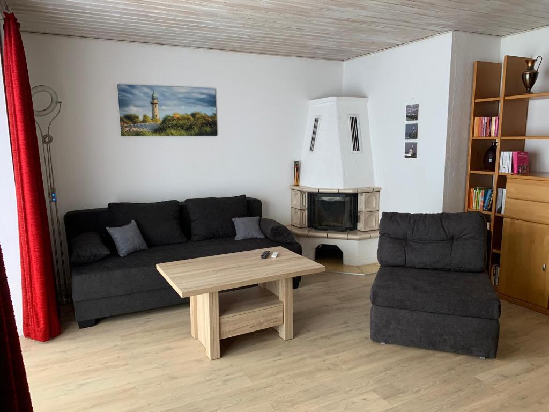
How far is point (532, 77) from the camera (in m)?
3.775
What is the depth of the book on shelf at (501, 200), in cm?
406.6
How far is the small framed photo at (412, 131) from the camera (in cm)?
456.6
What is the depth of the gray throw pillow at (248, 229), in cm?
454.3
